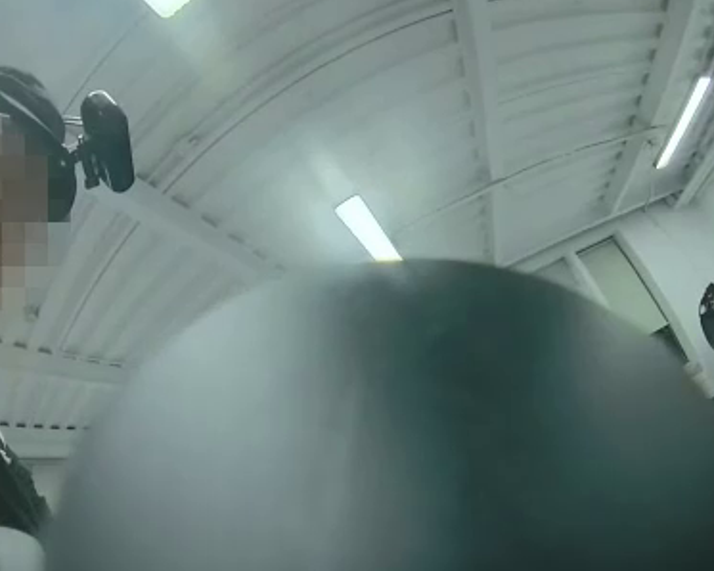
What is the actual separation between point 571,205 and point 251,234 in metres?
3.24

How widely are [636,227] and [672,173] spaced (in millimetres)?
949

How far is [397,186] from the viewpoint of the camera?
2184 millimetres

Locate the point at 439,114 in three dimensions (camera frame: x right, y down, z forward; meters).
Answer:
(0.462, -1.118, 1.778)

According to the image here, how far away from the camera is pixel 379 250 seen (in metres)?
2.22

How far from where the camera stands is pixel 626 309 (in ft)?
8.43

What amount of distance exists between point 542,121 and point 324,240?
1.92 meters

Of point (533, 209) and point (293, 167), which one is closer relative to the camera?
point (293, 167)

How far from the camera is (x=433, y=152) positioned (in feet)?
6.59

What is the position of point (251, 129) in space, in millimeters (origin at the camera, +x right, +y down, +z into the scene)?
(-577, -843, 1572)

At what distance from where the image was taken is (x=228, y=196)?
183.6 cm

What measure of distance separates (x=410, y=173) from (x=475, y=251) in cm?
147.4

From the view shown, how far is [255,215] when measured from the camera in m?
2.02

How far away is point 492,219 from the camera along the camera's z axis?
8.169 feet

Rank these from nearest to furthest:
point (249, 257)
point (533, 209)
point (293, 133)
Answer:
point (293, 133), point (249, 257), point (533, 209)

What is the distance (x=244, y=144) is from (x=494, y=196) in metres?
1.81

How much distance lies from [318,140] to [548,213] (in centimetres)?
255.1

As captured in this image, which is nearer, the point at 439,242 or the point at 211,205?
the point at 211,205

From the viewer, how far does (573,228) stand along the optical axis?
2997 mm

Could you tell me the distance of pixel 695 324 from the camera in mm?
1927

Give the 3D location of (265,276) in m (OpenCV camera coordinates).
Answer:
(-0.683, -0.078, 2.247)

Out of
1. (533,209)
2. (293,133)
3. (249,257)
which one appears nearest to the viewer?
(293,133)

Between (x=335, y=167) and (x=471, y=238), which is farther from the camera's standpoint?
(x=471, y=238)
